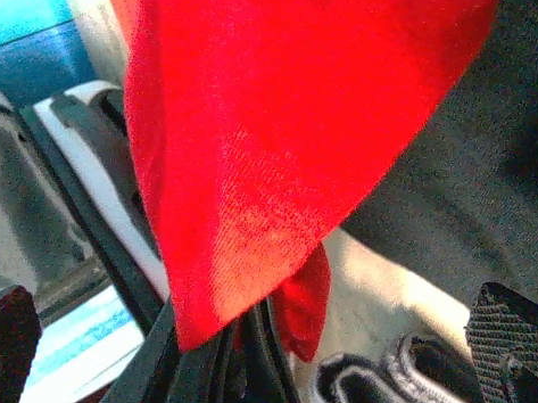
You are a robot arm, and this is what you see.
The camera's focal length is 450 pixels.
The move that takes the tool tip to the black garment @ (496, 197), in its own frame, is 2.5 inches to the right, 0.4 inches up and 1.2 inches forward.
